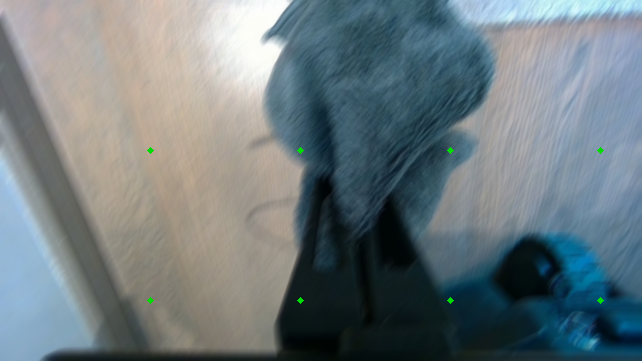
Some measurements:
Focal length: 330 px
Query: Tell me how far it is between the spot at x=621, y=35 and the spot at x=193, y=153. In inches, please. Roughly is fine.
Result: 24
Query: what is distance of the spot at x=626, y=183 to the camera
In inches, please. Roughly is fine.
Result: 20
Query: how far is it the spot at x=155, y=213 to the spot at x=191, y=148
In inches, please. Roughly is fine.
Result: 5
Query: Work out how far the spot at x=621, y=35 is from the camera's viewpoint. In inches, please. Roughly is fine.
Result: 16
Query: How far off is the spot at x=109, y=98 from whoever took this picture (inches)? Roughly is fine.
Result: 18
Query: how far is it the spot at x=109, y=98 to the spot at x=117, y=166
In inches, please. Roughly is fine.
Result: 4
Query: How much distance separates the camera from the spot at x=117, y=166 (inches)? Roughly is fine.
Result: 20
